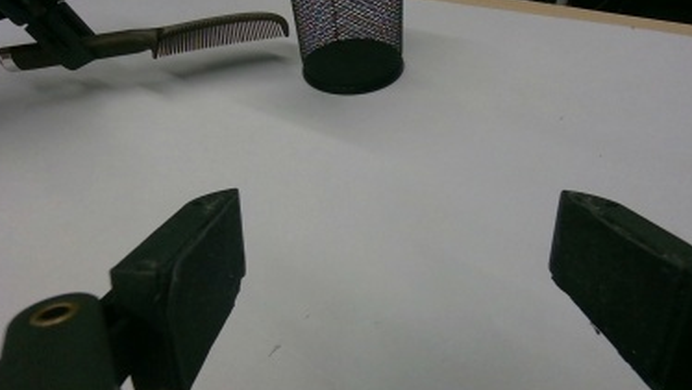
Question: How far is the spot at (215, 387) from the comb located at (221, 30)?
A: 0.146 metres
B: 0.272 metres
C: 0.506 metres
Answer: B

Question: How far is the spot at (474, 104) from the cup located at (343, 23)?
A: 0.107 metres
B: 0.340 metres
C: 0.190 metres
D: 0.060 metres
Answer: A

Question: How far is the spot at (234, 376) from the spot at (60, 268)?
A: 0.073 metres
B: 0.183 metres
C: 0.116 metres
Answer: C

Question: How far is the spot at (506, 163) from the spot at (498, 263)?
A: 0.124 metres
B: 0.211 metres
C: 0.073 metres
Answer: C

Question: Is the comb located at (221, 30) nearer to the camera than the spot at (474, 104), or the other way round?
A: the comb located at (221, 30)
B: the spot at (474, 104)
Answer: B

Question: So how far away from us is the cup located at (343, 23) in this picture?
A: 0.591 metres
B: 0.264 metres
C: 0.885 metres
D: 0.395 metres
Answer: B

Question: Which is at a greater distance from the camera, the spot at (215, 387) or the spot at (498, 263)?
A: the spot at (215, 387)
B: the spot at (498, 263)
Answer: B

